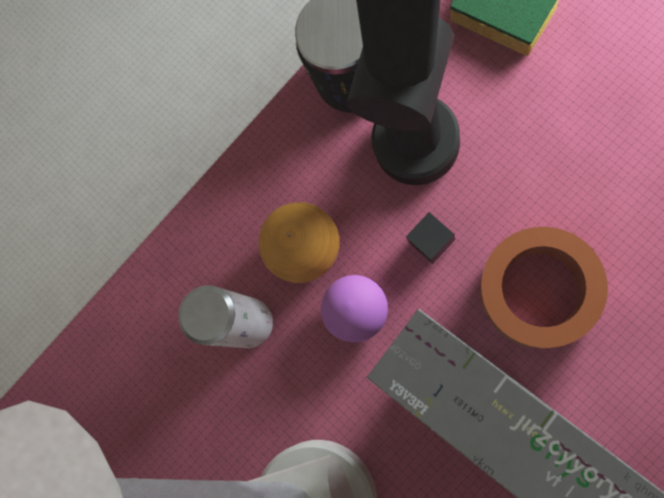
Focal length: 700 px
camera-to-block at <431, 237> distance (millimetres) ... 693
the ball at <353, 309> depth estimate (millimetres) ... 663
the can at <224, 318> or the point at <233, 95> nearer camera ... can at <224, 318>
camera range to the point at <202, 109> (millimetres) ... 1527
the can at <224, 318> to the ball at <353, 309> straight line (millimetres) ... 125
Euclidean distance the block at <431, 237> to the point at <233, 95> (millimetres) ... 940
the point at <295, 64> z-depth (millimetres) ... 1503
